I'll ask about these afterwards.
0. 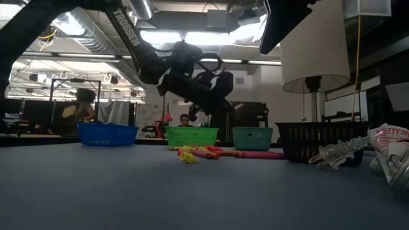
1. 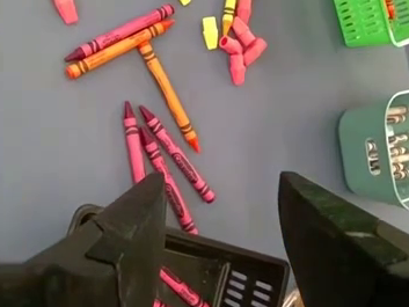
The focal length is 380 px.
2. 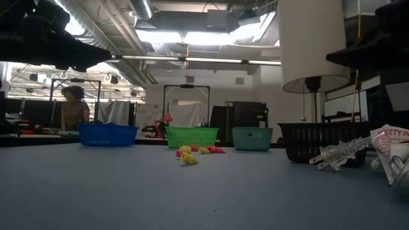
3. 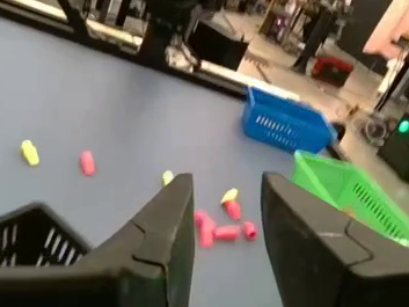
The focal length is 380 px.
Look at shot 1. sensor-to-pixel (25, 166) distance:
23 centimeters
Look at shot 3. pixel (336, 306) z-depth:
6 centimeters
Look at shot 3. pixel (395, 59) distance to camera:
372 centimeters
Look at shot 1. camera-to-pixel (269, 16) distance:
34 centimeters
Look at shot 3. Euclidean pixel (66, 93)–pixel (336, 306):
50 centimeters
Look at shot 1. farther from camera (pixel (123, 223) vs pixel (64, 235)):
pixel (64, 235)
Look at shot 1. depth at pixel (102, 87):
26 centimeters
